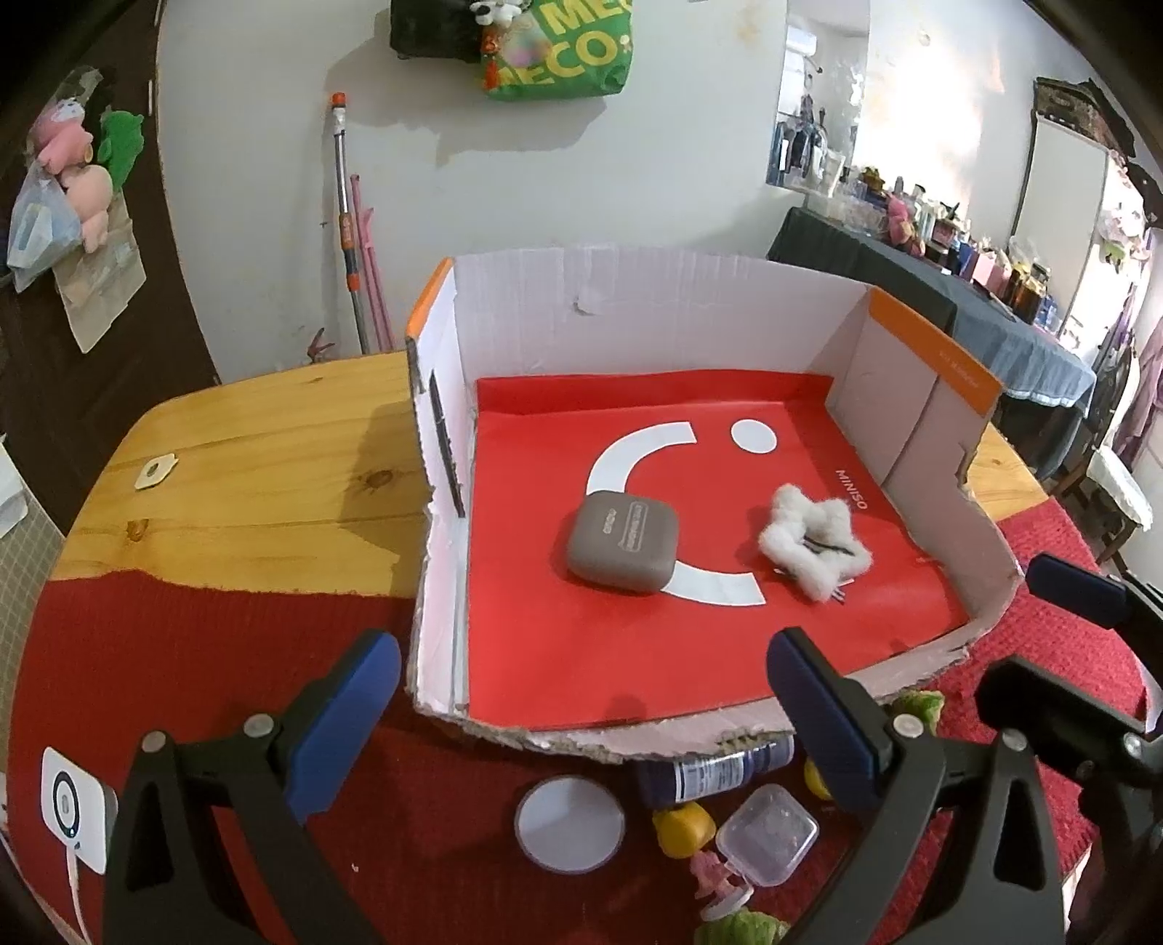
> Estimate the camera-relative 3D coordinates of the white round lid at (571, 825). Units: cm. Axes: x right, y down, z forward.
-0.4, 11.0, 12.4
